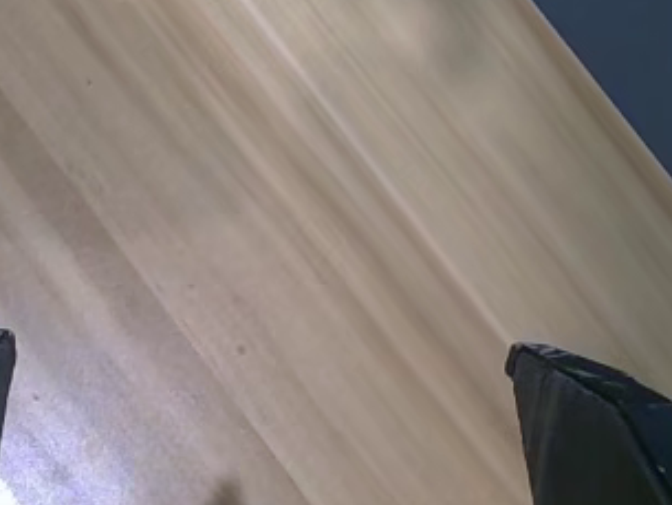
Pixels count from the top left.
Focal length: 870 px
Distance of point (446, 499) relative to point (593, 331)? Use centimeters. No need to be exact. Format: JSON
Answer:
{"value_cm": 8}
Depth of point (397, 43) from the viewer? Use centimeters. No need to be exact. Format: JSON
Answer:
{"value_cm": 29}
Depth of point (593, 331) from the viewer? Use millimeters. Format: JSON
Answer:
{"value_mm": 274}
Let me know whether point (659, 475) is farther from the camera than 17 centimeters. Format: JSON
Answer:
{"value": false}
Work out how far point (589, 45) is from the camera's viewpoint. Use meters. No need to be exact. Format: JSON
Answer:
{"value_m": 0.31}
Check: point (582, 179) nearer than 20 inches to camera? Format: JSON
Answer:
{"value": true}
